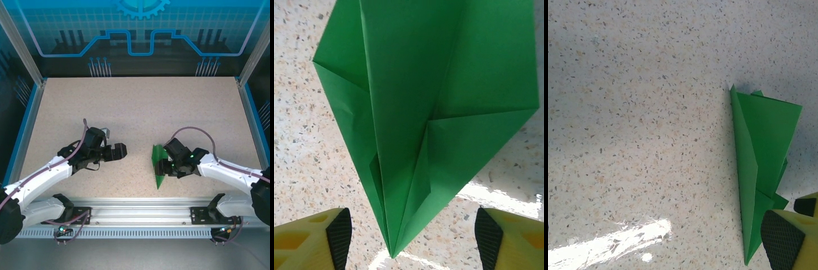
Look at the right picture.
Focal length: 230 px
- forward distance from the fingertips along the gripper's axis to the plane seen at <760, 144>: 16.9 cm.
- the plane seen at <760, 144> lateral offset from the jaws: 12.7 cm right.
